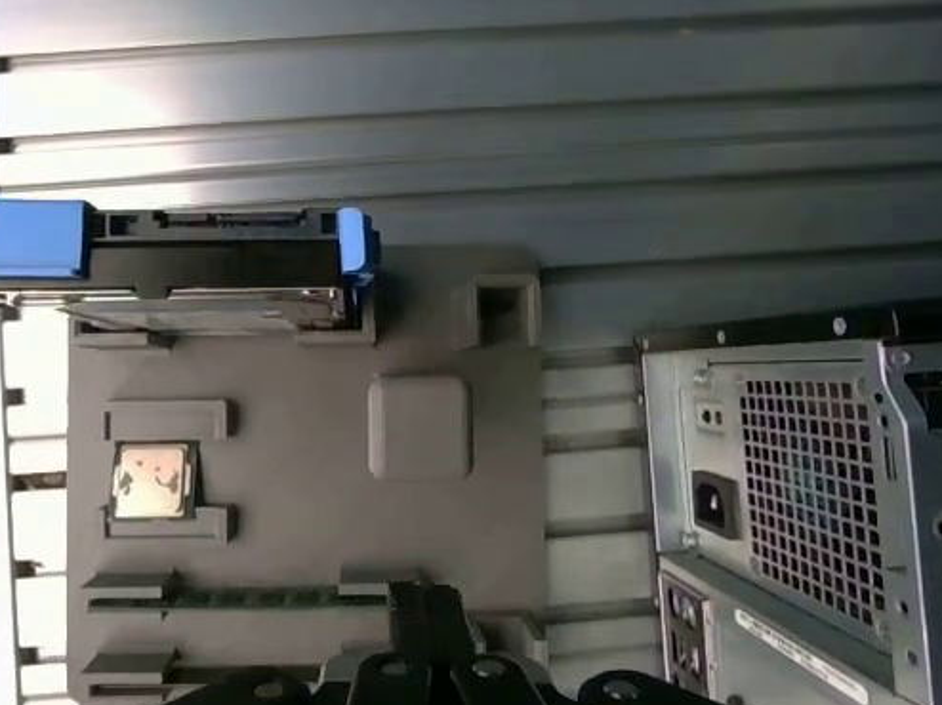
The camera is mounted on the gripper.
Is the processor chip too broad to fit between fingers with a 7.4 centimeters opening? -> no
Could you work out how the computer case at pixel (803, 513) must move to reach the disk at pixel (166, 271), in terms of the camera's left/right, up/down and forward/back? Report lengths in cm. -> 20.2 left, 7.8 up and 5.6 back
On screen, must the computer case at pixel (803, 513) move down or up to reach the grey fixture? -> up
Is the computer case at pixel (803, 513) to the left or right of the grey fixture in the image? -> right
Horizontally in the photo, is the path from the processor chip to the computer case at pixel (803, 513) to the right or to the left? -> right
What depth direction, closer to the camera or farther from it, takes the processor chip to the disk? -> closer
